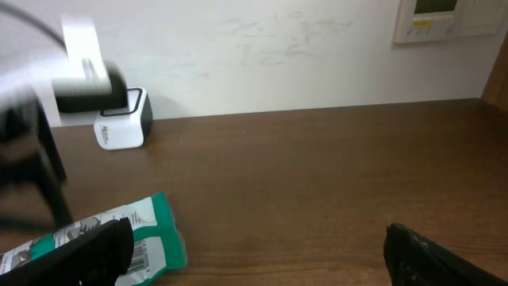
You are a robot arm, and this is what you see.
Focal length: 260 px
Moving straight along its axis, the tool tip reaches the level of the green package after 12.5 cm.
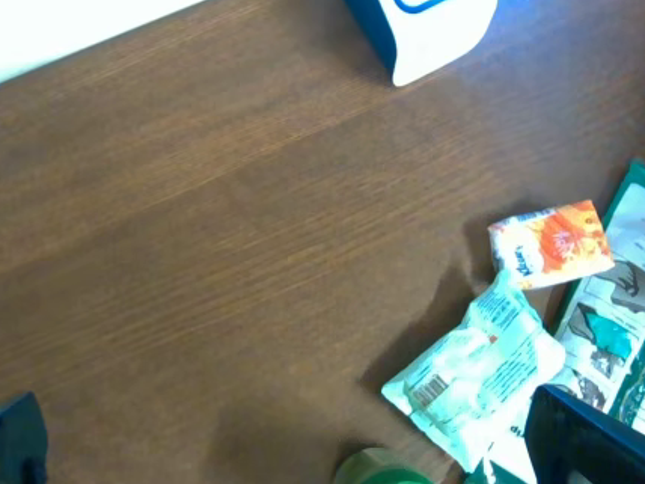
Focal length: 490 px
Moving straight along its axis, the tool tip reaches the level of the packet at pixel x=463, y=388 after 19.1 cm.
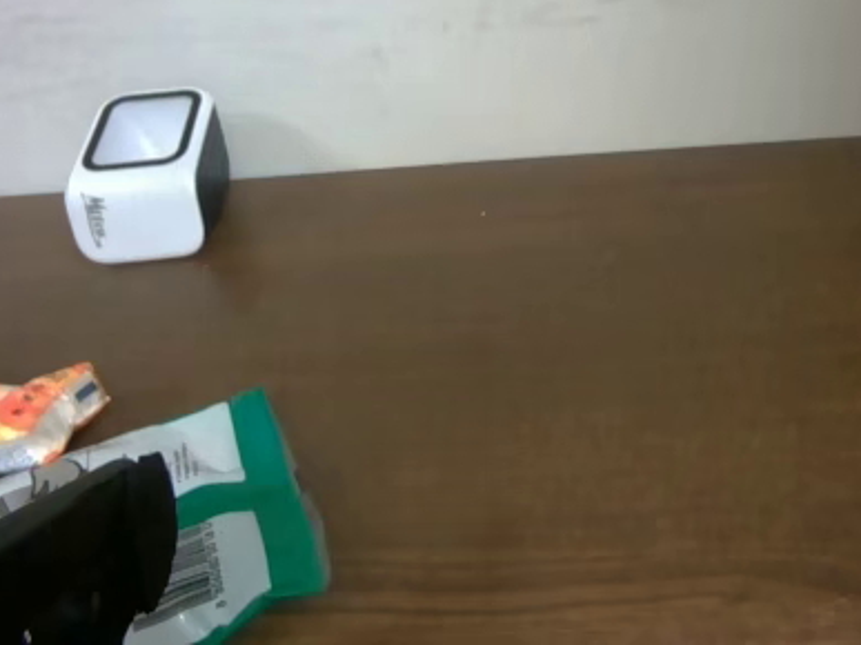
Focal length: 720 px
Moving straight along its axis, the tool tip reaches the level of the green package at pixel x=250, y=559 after 12.5 cm.
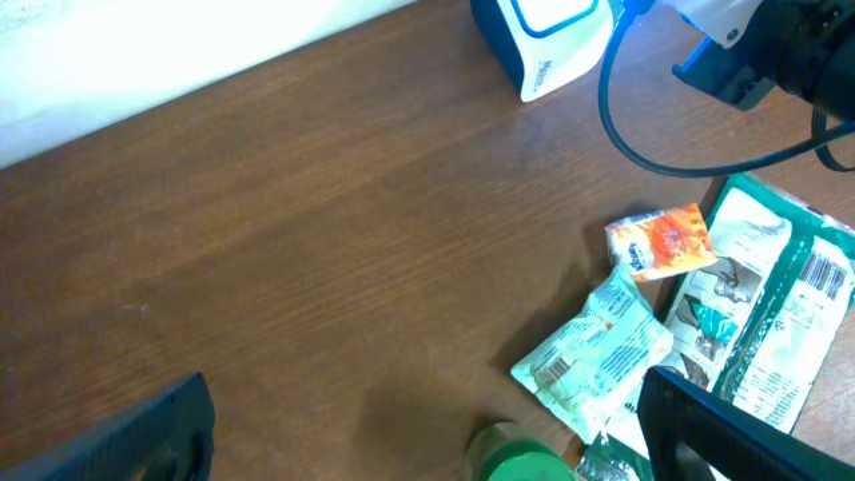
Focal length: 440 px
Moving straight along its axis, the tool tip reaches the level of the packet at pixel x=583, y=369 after 19.1 cm.
